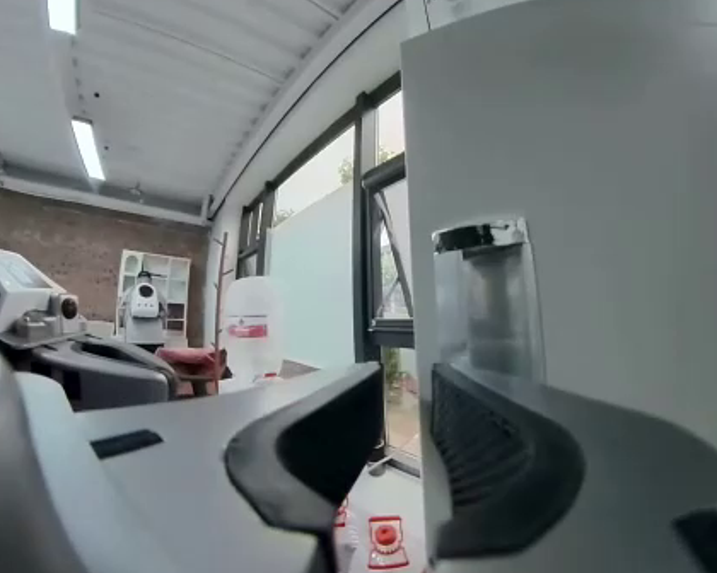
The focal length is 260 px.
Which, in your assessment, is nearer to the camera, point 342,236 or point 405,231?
point 405,231

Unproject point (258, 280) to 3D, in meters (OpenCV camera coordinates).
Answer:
(-0.472, -0.020, 1.217)

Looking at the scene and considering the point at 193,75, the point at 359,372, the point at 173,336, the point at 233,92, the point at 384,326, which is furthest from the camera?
the point at 173,336

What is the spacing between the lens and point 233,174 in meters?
2.91

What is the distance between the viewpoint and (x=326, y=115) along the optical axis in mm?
1768

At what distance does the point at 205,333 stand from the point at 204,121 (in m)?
2.94

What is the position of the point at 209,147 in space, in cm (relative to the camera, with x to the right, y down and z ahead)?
(-176.1, -149.4, 253.2)

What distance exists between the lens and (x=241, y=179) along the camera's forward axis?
114.49 inches

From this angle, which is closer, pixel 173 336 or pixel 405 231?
pixel 405 231

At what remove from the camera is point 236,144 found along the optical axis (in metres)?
2.52

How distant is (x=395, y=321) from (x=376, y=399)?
3.628ft

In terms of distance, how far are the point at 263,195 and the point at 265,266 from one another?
962 millimetres

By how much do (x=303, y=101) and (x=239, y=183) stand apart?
1695mm

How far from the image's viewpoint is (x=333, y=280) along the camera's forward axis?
5.606 ft

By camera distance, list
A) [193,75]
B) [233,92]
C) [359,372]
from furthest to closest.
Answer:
[233,92] → [193,75] → [359,372]

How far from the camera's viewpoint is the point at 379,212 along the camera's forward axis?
1.41 m

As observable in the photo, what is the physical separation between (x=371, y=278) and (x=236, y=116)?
6.999ft

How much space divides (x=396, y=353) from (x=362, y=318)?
0.26m

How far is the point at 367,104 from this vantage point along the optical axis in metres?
1.51

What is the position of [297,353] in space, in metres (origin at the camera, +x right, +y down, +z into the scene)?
(-0.483, 0.537, 2.074)

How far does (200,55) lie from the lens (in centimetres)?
132.3

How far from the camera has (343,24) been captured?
3.532 ft

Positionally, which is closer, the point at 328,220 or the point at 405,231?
the point at 405,231
